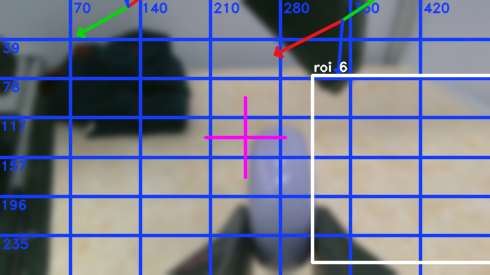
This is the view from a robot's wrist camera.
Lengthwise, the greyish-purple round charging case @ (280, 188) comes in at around 48 millimeters.
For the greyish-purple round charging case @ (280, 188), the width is 20 millimeters.
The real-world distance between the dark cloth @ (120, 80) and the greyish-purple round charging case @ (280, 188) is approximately 487 millimeters.
